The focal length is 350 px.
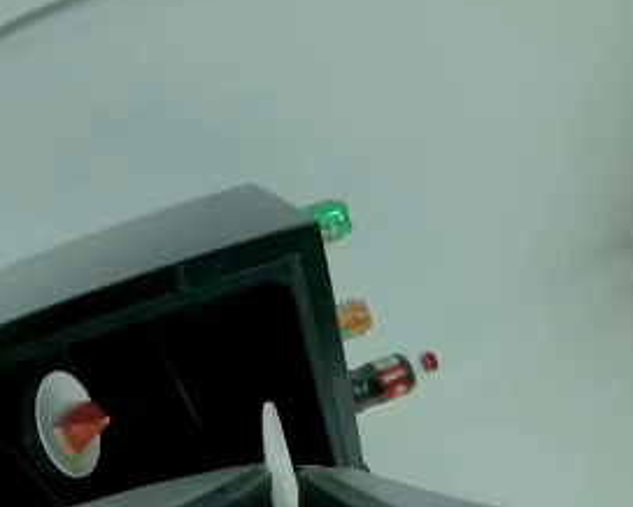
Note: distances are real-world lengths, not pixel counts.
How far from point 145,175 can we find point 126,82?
5.77 inches

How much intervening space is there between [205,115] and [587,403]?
114.1 cm

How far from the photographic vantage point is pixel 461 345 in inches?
37.78

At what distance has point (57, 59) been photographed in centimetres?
40.6

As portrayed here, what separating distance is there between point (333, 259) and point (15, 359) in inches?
23.64

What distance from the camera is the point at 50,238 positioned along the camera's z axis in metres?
0.495

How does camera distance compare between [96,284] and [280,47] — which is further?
[280,47]

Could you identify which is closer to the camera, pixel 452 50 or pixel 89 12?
pixel 89 12

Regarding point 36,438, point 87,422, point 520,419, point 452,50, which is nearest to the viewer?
point 36,438

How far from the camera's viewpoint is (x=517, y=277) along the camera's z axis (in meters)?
1.032

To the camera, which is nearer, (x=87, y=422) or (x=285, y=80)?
(x=87, y=422)

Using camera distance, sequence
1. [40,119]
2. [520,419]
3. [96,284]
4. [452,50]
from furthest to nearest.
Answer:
[520,419] → [452,50] → [40,119] → [96,284]

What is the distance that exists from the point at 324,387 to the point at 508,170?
773mm

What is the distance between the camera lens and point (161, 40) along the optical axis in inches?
17.99

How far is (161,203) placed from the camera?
0.555 m

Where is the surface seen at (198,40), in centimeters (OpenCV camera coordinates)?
(-16.9, -32.5, 47.8)

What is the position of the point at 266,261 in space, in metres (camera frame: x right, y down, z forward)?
(-0.037, 0.006, 0.256)

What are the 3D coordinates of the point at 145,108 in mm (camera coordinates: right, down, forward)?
(-255, -229, 489)

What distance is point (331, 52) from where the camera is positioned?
0.559 m

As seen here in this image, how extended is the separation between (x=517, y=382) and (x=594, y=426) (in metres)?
0.246

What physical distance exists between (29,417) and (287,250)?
0.383 m

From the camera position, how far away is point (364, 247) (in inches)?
29.86

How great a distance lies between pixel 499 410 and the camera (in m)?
0.808
